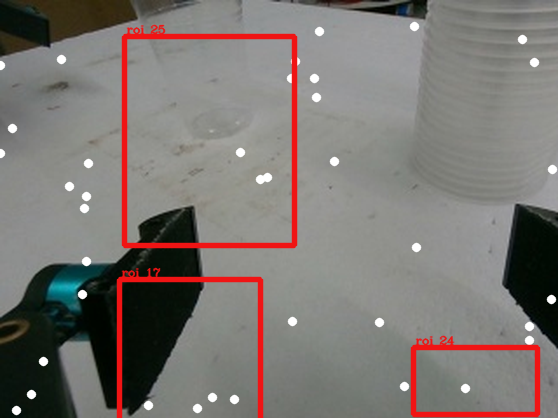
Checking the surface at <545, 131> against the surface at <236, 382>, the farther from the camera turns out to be the surface at <545, 131>.
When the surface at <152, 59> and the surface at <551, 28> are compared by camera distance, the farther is the surface at <152, 59>.
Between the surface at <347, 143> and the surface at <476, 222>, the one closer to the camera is the surface at <476, 222>.
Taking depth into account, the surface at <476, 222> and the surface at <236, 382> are 12.4 cm apart.
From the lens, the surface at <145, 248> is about 7.7 cm away.
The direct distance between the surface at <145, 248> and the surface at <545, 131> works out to 16.7 cm.
